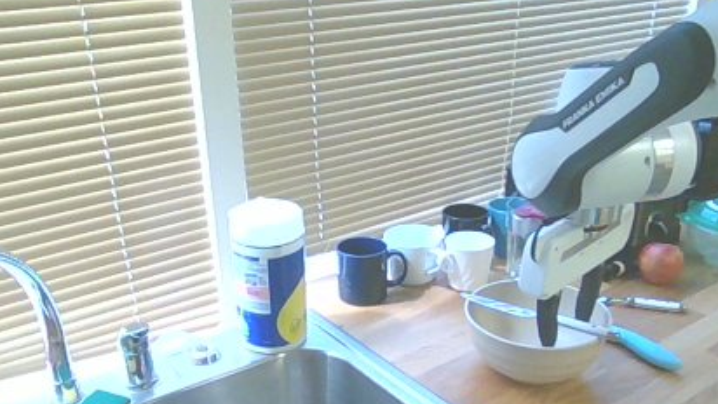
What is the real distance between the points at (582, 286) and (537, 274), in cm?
16.0
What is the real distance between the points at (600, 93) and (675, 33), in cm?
7.7
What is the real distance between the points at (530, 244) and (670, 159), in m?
0.167
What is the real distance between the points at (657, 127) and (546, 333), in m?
0.370
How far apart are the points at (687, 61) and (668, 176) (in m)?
0.194
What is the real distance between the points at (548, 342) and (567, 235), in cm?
15.3
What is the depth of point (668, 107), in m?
0.519
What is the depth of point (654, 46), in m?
0.521
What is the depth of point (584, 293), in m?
0.904
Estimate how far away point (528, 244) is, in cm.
77.1
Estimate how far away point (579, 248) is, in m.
0.818
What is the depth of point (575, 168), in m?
0.619
